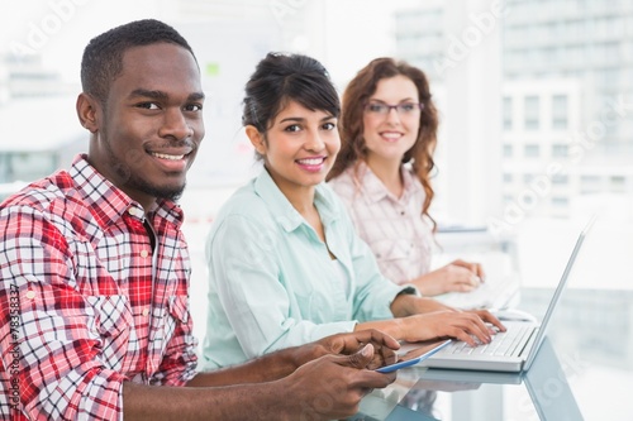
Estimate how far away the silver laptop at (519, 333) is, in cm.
136.7
